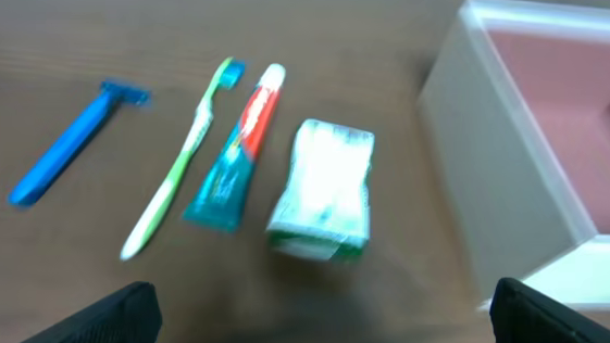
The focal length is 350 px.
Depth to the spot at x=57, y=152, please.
It's 9in away.
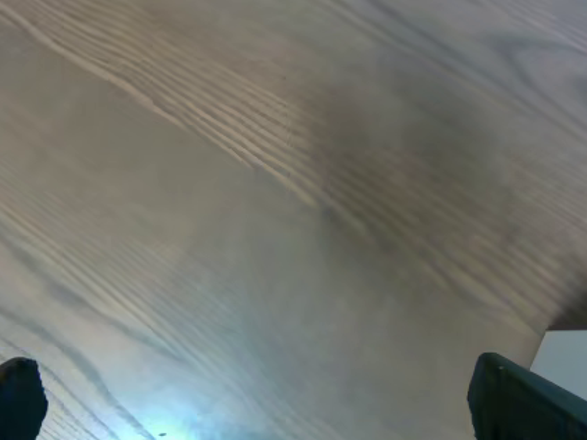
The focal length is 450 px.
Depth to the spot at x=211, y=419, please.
It's 15in away.
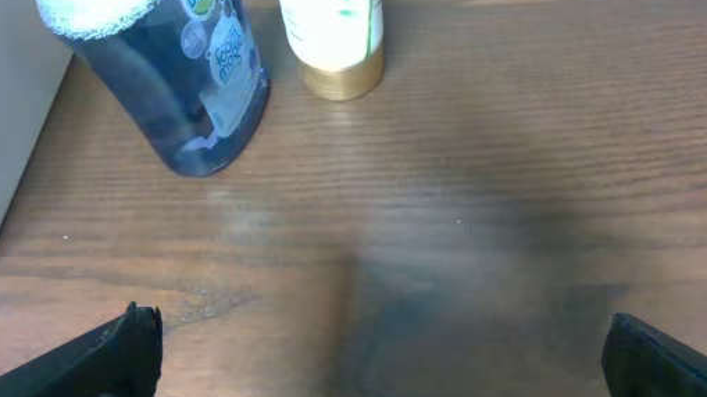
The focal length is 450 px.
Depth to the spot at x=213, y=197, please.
It's 9in away.
